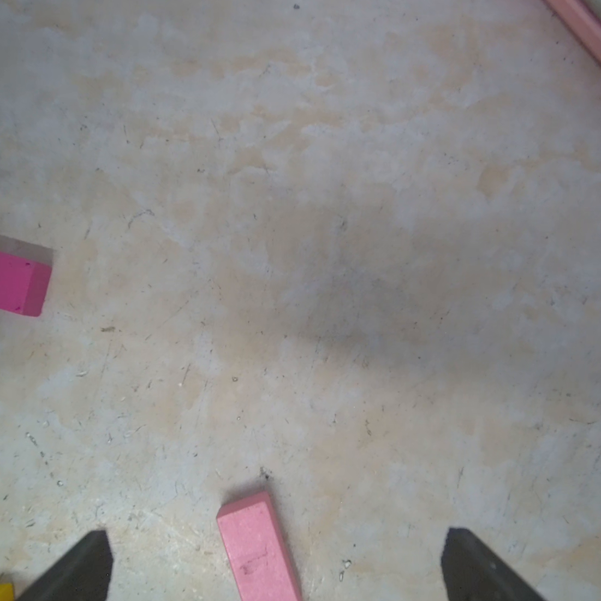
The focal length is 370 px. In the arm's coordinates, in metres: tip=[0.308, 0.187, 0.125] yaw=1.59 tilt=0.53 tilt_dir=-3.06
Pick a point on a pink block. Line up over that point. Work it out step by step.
Pink block: pixel (259, 564)
Spot straight below the gripper: (289, 433)
Gap right in the picture ≈ -0.015 m
Gap up in the picture ≈ -0.059 m
Picture right, in the arm's axes = (cos(yaw), sin(yaw)) = (cos(1.59), sin(1.59)) = (-0.019, 1.000)
Picture up, in the arm's axes = (-sin(yaw), cos(yaw)) = (-1.000, -0.019)
Move = gap right × picture right + gap up × picture up = -0.015 × (-0.019, 1.000) + (-0.059) × (-1.000, -0.019) = (0.059, -0.014) m
Target = tip + move = (0.308, 0.187) + (0.059, -0.014) = (0.367, 0.173) m
Distance to move = √(0.059² + (-0.014)²) = 0.061 m
Lined up before the move (within 0.02 m)? 0.061 ≥ 0.02, so no
